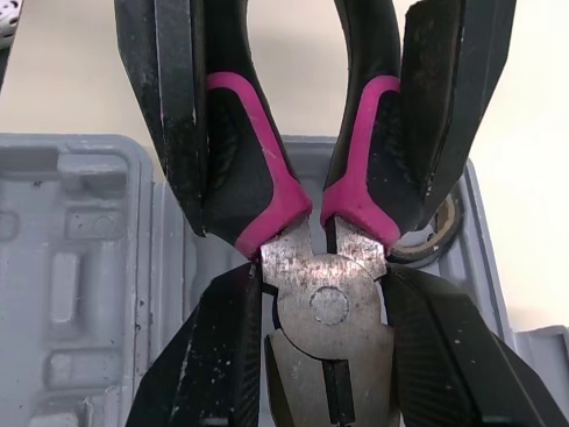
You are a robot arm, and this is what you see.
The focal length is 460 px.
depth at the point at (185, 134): 3.1 inches.
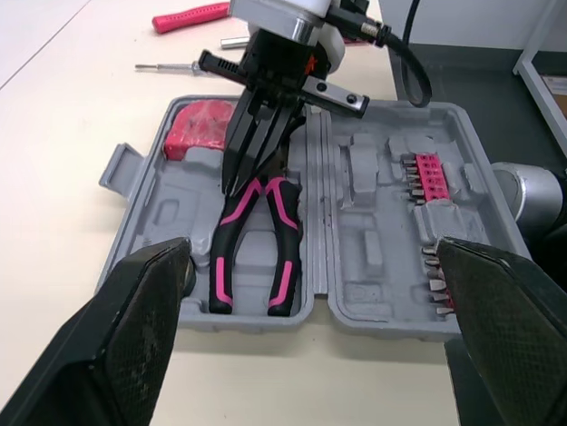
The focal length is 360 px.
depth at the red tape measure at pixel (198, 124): 11.1 inches.
